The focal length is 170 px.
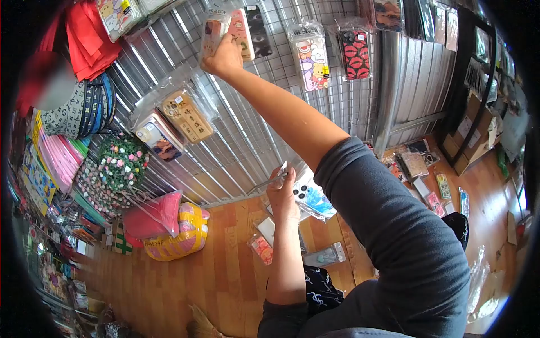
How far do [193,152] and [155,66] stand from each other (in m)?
0.405

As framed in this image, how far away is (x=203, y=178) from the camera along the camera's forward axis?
0.862m

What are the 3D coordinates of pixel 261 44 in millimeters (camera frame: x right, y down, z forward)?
(-29, -346, 380)

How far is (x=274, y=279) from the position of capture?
298 mm

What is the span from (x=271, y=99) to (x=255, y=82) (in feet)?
0.155

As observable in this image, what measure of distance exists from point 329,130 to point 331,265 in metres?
0.733

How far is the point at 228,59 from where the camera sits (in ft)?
0.863

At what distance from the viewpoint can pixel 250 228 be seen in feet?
3.062

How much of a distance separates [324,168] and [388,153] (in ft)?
3.090

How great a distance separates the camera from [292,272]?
310mm

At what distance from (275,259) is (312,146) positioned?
23.1 centimetres

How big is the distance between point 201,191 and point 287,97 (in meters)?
0.874

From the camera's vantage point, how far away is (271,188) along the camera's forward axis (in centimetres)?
35.9

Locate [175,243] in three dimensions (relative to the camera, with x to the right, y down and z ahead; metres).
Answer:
(-0.550, 0.404, 0.806)

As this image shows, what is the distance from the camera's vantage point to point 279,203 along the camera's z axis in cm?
33.3

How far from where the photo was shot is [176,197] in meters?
0.865

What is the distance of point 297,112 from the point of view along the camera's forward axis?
0.229 metres

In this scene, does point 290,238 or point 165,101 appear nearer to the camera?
point 290,238

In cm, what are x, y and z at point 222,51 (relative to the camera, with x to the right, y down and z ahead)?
(-9.5, -22.8, 26.1)
